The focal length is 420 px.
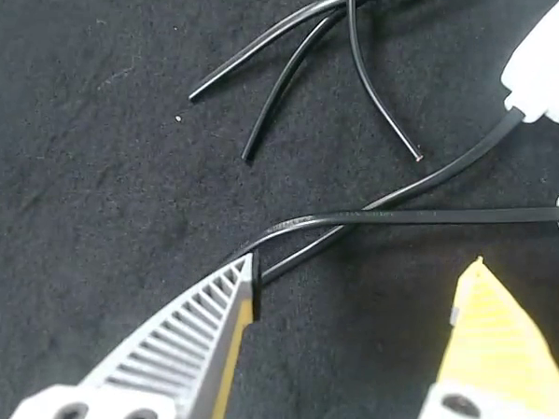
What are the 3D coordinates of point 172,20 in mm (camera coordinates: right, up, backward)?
(-47, 83, -184)

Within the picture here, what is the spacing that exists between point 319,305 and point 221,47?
0.11 meters

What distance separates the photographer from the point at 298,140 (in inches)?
6.45

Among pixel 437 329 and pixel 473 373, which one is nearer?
pixel 473 373

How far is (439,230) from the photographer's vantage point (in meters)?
0.15

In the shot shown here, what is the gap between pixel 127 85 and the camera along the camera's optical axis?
0.18m

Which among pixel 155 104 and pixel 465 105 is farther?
pixel 155 104

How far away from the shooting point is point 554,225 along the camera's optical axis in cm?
14.1

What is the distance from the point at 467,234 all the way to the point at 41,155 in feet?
0.58

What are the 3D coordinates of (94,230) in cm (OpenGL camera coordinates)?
(-7.7, -0.8, -17.6)

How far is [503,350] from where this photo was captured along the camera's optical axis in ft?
0.29

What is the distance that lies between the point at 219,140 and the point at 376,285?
82mm

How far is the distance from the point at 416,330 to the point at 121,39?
0.17 metres

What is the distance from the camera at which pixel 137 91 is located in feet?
0.60

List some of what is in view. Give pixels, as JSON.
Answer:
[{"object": "cable", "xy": [408, 217]}]

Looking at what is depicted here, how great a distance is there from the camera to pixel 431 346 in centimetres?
14.3

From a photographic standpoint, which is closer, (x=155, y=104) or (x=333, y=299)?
(x=333, y=299)

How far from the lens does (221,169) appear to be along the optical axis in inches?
6.64
